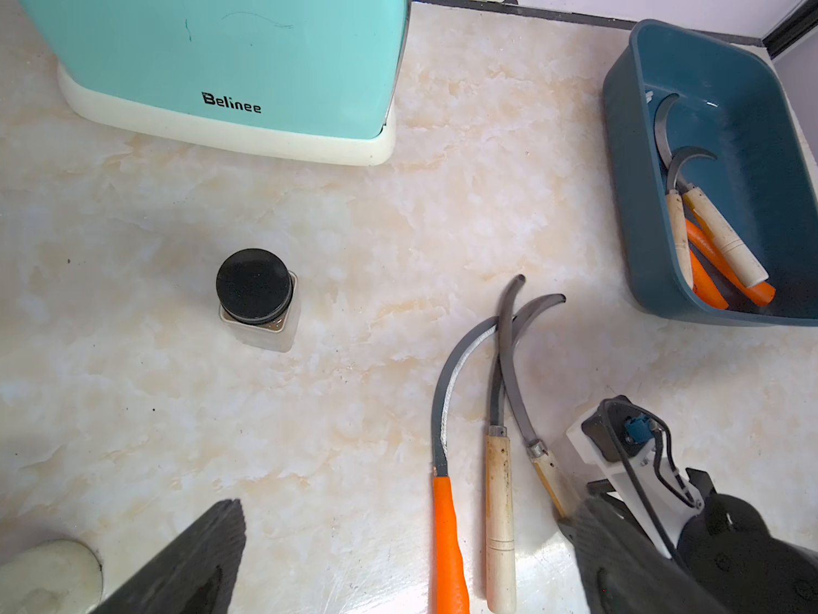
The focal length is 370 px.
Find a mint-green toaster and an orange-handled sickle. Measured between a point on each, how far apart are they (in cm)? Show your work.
Mint-green toaster: at (249, 76), depth ≈ 26.8 cm
Orange-handled sickle: at (453, 596), depth ≈ 28.6 cm
Gap in the image plane ≈ 39.8 cm
Depth gap = 28.6 − 26.8 = 1.8 cm
Total distance = √(gap in the image plane² + depth gap²) = √(39.8² + 1.8²) = 39.8 cm
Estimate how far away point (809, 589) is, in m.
0.14
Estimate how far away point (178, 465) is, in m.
0.27
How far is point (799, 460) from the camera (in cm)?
43.3
